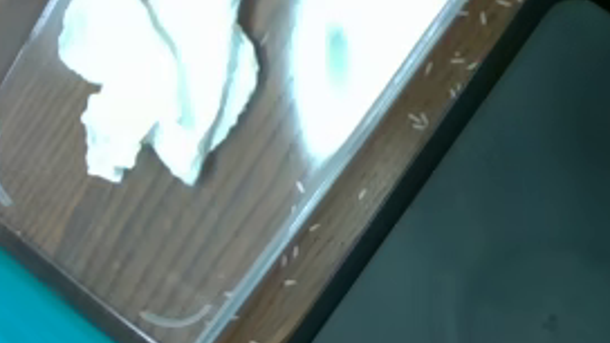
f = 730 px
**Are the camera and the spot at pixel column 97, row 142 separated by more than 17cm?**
Yep.

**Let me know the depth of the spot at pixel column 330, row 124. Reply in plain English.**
Its depth is about 34.1cm.

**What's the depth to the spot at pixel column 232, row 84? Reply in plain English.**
Maybe 33.4cm.

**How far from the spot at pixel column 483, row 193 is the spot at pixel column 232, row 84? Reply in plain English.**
That's roughly 12.3cm.

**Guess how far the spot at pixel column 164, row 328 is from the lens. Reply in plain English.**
Looks like 37.5cm.

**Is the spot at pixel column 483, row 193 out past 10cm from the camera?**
Yep.

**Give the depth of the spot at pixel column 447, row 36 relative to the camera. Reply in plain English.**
Roughly 32.6cm.

